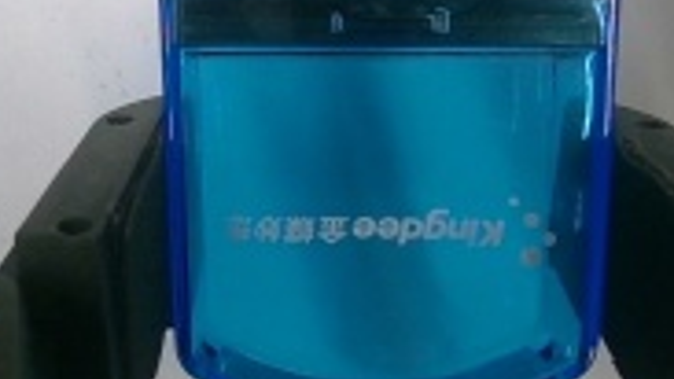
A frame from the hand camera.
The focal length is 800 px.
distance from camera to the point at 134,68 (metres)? 0.150 metres.
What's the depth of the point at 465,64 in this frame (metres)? 0.083 metres.
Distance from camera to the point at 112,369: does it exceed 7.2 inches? No.
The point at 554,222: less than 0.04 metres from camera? No.
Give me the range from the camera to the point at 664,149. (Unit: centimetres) 9.2 centimetres.
